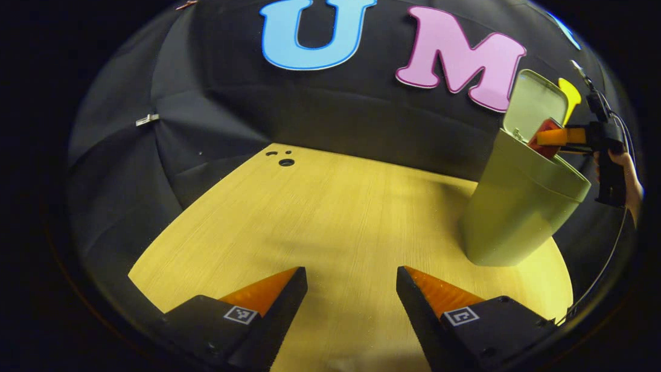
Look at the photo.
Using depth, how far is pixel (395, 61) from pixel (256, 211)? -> They're about 21.9 in apart.
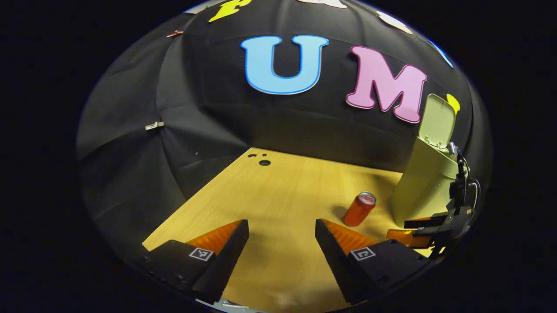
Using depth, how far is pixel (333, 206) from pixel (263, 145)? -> They're about 18.2 in apart.
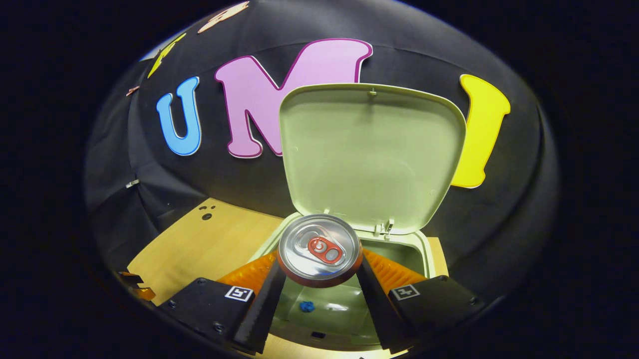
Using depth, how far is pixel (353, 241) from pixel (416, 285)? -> They're about 2.1 in apart.
